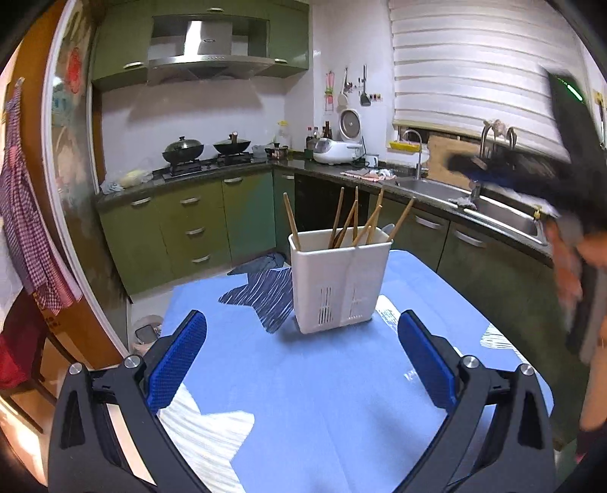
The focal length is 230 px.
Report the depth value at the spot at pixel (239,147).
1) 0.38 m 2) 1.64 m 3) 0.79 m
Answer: 2
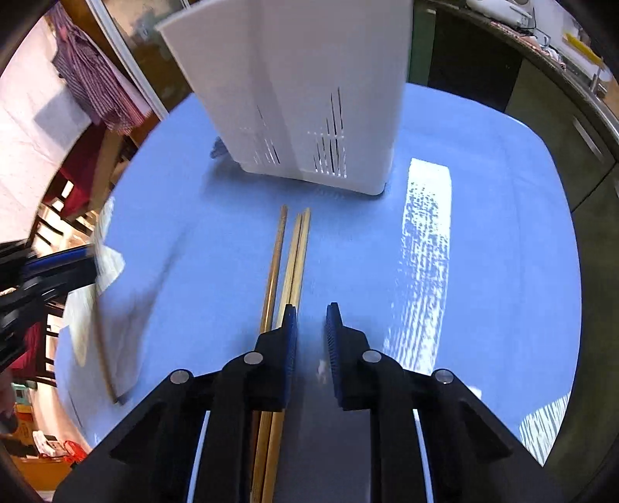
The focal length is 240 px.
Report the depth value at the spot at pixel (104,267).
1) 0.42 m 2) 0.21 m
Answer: 2
